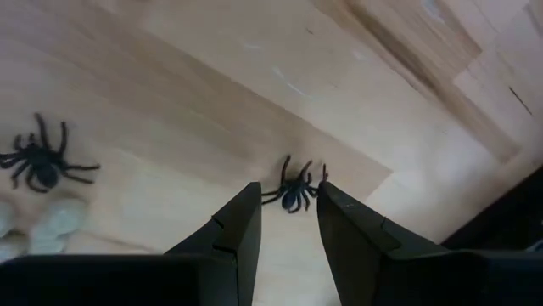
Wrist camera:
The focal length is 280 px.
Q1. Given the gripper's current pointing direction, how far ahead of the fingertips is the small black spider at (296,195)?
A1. The small black spider at (296,195) is 14 mm ahead.

